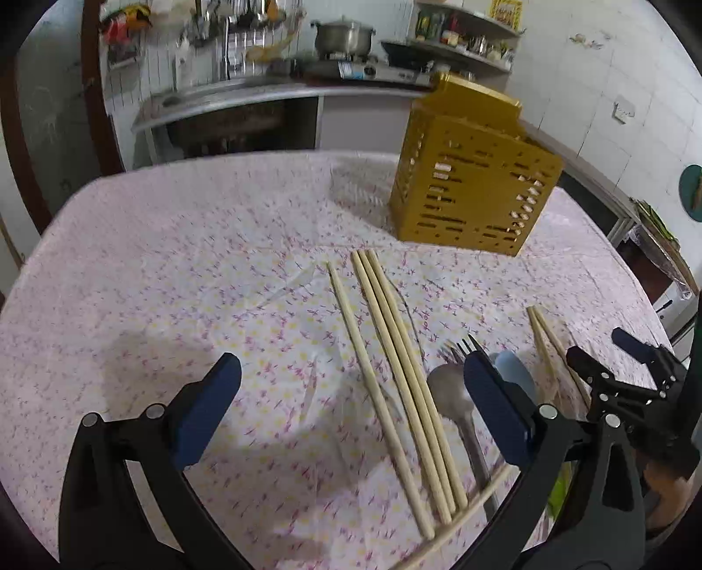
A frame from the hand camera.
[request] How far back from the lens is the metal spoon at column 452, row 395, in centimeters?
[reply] 16.6 centimeters or so.
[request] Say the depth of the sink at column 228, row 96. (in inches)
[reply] 24.1 inches from the camera.
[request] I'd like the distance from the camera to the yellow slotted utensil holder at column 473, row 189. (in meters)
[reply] I'd say 0.219 meters.
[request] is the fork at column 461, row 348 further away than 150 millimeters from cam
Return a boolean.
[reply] true
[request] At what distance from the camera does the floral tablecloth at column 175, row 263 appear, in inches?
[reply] About 8.2 inches from the camera.
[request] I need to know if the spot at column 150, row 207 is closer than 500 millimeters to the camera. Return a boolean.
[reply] true
